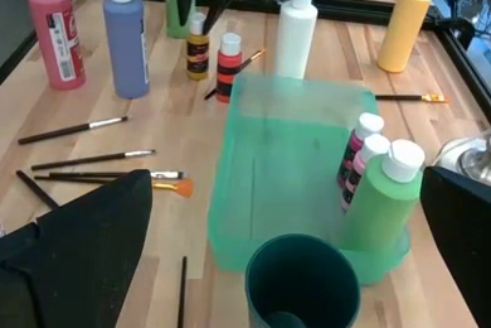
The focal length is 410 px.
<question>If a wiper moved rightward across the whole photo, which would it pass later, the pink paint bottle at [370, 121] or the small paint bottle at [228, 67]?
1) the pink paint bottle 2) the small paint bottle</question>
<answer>1) the pink paint bottle</answer>
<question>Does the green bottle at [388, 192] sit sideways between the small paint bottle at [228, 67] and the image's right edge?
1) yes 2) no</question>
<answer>1) yes</answer>
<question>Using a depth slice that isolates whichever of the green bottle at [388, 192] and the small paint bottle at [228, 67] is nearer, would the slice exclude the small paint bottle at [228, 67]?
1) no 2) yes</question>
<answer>2) yes</answer>
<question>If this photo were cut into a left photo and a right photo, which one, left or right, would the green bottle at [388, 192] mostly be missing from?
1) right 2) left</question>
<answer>2) left</answer>
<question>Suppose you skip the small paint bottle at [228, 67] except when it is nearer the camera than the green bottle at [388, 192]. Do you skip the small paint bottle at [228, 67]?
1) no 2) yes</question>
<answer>2) yes</answer>
